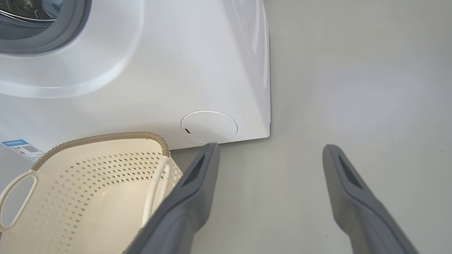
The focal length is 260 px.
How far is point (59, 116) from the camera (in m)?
0.463
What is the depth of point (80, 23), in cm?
34.4
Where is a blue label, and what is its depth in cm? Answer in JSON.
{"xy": [22, 147], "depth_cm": 54.7}
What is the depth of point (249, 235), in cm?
41.8
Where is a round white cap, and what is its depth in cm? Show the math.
Position in the image: (209, 126)
Endpoints: (181, 127), (237, 127)
Apparent span = 237 - 181 = 56 px
True span ≈ 10.4 cm
Depth = focal length × true span / apparent span = 260 × 10.4 / 56 = 48.3 cm
